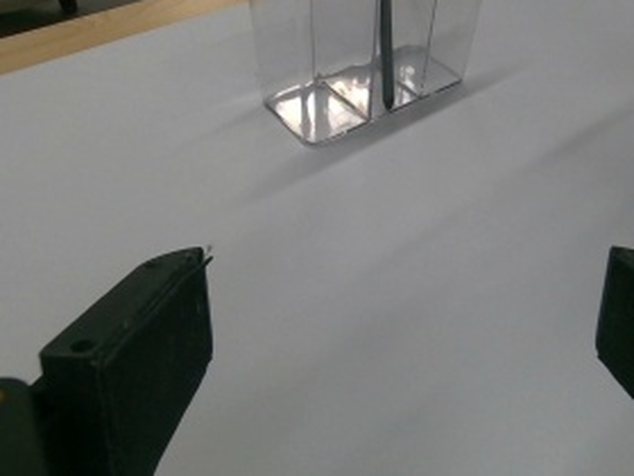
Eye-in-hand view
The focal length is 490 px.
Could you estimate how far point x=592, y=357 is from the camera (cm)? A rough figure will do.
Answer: 20 cm
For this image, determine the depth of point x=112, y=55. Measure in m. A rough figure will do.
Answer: 0.35 m
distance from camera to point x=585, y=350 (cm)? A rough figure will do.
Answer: 20 cm
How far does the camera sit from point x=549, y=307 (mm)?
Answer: 212 mm
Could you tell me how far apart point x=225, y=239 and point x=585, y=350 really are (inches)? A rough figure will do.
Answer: 7 in
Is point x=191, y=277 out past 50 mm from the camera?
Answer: Yes
